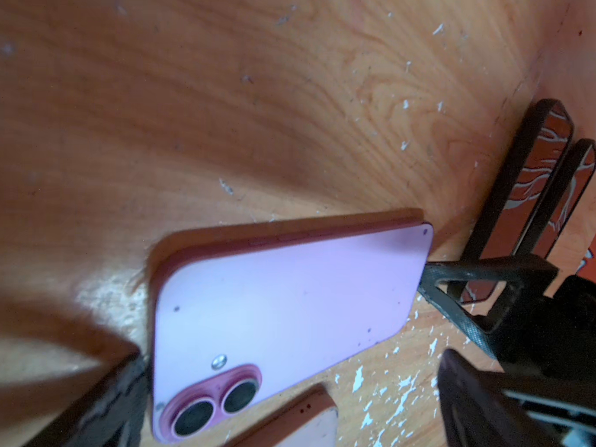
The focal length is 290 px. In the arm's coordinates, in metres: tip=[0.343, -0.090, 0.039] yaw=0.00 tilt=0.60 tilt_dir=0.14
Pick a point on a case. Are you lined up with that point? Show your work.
Case: at (297, 440)
Spot straight below the gripper: (253, 325)
Error right in the picture ≈ 0.020 m
Error up in the picture ≈ -0.079 m
Picture right, in the arm's axes = (cos(yaw), sin(yaw)) = (cos(0.00), sin(0.00)) = (1.000, 0.000)
Picture up, in the arm's axes = (-sin(yaw), cos(yaw)) = (0.000, 1.000)
Move = error right × picture right + error up × picture up = 0.020 × (1.000, 0.000) + (-0.079) × (0.000, 1.000) = (0.020, -0.079) m
New position = tip + move = (0.343, -0.090) + (0.020, -0.079) = (0.363, -0.169) m
Distance to move = √(0.020² + (-0.079)²) = 0.081 m
Lined up (within 0.02 m)? 0.081 ≥ 0.02, so no
